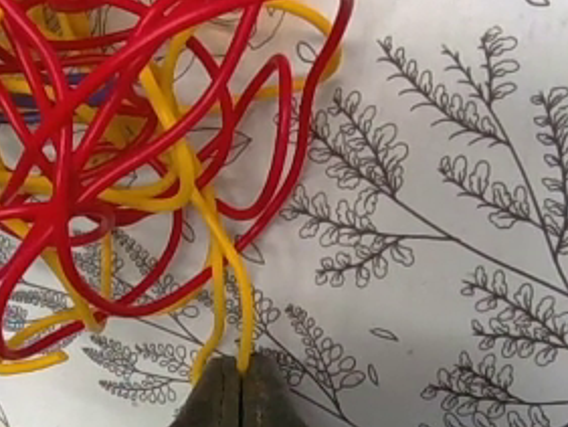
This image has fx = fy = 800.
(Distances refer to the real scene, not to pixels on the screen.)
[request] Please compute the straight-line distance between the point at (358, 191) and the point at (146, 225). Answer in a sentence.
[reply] The point at (146, 225) lies at a distance from the point at (358, 191) of about 1.7 inches.
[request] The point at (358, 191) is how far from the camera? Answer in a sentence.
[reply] The z-distance from the camera to the point at (358, 191) is 5.5 inches.
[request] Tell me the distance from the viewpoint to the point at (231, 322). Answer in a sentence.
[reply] In camera coordinates, the point at (231, 322) has a depth of 6.0 inches.
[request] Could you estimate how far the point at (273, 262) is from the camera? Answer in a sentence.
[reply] Looking through the camera, the point at (273, 262) is about 5.8 inches away.
